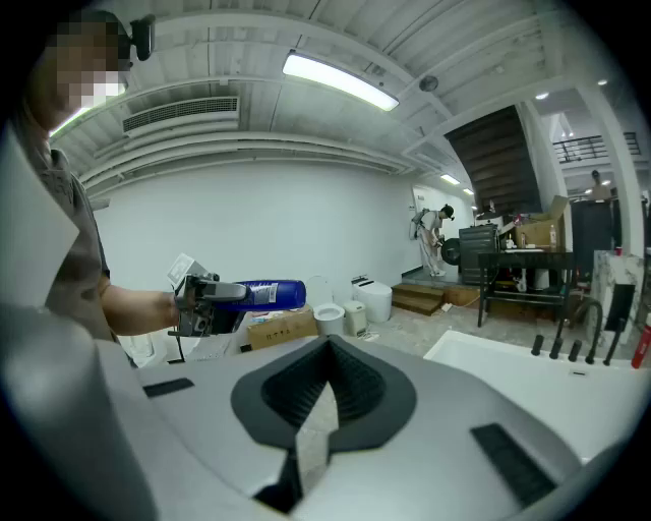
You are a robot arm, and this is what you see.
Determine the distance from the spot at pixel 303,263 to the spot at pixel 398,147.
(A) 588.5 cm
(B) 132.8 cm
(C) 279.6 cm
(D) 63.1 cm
C
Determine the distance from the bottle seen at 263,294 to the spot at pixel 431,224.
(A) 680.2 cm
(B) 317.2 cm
B
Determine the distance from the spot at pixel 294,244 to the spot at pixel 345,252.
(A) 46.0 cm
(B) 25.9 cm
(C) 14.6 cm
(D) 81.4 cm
D
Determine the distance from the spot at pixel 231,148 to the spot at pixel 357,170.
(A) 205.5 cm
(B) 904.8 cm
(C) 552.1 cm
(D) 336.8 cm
A
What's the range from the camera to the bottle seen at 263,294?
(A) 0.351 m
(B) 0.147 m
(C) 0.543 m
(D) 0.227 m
D
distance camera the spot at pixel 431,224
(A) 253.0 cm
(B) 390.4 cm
A
